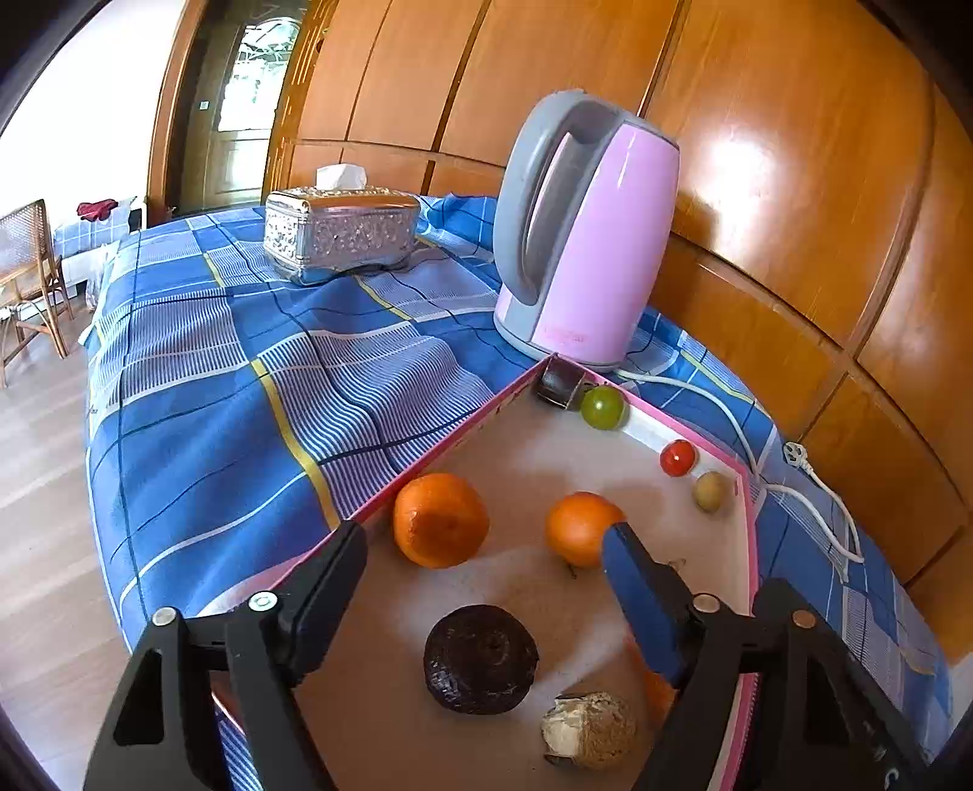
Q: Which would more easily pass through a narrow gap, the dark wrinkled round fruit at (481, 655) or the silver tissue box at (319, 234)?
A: the dark wrinkled round fruit
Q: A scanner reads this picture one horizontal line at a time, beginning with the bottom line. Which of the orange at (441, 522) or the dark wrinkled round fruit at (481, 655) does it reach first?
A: the dark wrinkled round fruit
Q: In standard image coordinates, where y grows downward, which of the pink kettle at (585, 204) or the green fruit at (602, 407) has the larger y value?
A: the green fruit
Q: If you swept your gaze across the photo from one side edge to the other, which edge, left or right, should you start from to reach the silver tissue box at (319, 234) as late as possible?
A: right
